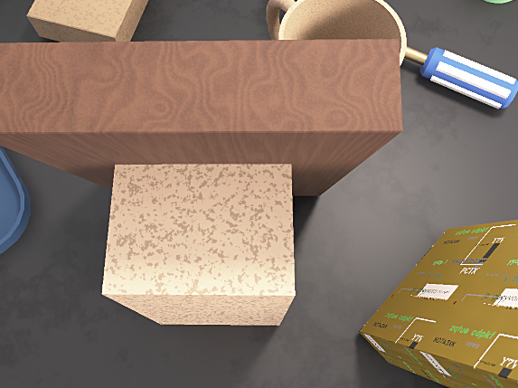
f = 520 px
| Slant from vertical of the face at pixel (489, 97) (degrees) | 22 |
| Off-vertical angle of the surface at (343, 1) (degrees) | 1 |
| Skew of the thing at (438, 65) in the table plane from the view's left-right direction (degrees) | 28 |
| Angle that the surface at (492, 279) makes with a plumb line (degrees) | 15 |
